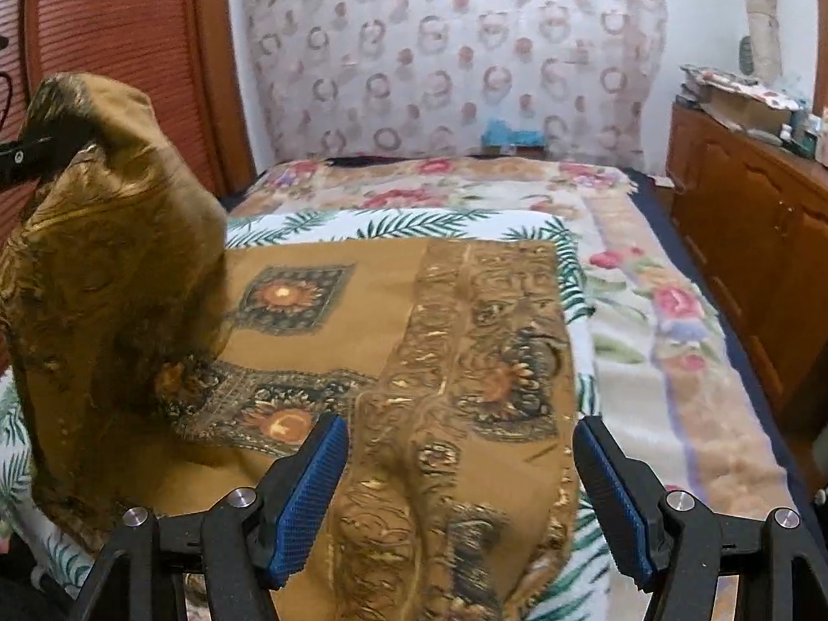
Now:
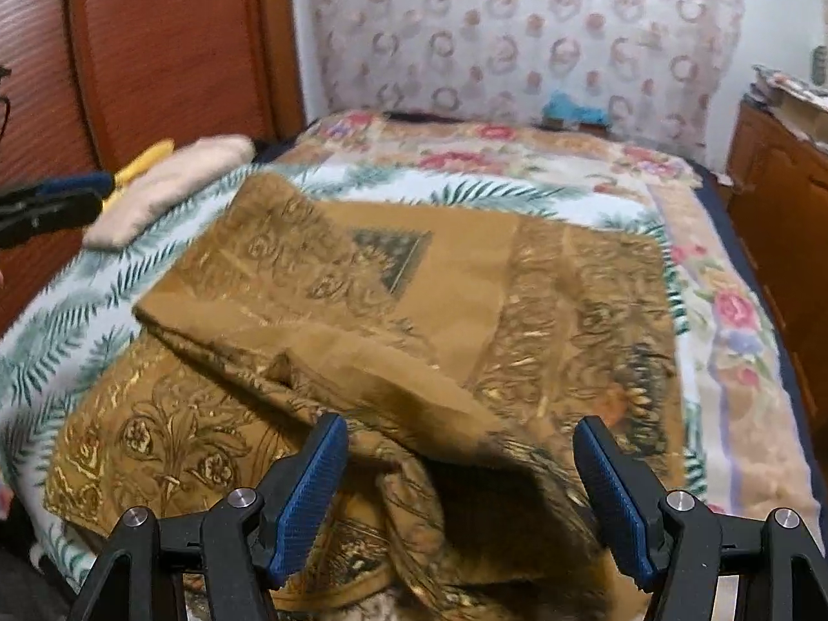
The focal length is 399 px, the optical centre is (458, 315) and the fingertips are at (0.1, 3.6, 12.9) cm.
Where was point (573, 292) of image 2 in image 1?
[469, 295]
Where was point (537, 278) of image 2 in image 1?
[440, 288]
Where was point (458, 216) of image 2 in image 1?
[378, 246]
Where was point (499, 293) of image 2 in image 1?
[408, 305]
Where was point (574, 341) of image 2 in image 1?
[469, 334]
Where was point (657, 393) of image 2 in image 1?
[540, 366]
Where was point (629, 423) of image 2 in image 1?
[516, 393]
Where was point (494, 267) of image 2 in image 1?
[404, 284]
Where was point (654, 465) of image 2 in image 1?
[540, 426]
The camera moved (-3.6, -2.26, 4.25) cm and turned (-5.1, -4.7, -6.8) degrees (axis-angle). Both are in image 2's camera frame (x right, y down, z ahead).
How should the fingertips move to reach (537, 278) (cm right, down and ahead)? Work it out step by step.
Same point in image 1: (440, 288)
Lens distortion: small
With the camera's turn undone = (440, 288) rotated by (5.1, 4.7, 6.8) degrees = (478, 252)
Parallax in x = 478 - 537 = -59 px
Pixels from centre = 478 - 458 = 20 px
Depth = (focal length * move right - pixels from centre * move ahead) / parallax = (399 * (-3.6) - 20 * 4.25) / (-59) = (-1436.4 - 85) / (-59) = -1521.4 / (-59) = 25.8 cm
Right of the camera = (x - centre x) * depth / focal length = (537 - 458) * 25.8 / 399 = 5.1 cm
Down from the camera = (y - centre y) * depth / focal length = (278 - 315) * 25.8 / 399 = -2.4 cm
Offset = (right, down, depth) - fingertips = (5.1, -2.4, 25.8) - (0.1, 3.6, 12.9) = (5.0, -6.0, 12.9) cm
If I closed now, would that point be between the fingertips? no
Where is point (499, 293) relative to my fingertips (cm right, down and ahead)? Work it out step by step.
Same point in image 1: (408, 305)
Lens distortion: small
With the camera's turn undone = (408, 305) rotated by (5.1, 4.7, 6.8) degrees = (444, 266)
Parallax in x = 444 - 499 = -55 px
Pixels from centre = 444 - 458 = -14 px
Depth = (focal length * move right - pixels from centre * move ahead) / parallax = (399 * (-3.6) - (-14) * 4.25) / (-55) = (-1436.4 - (-59.5)) / (-55) = -1376.9 / (-55) = 25.0 cm
Right of the camera = (x - centre x) * depth / focal length = (499 - 458) * 25.0 / 399 = 2.6 cm
Down from the camera = (y - centre y) * depth / focal length = (293 - 315) * 25.0 / 399 = -1.4 cm
Offset = (right, down, depth) - fingertips = (2.6, -1.4, 25.0) - (0.1, 3.6, 12.9) = (2.5, -5.0, 12.1) cm
If I closed now, would that point be between the fingertips? no
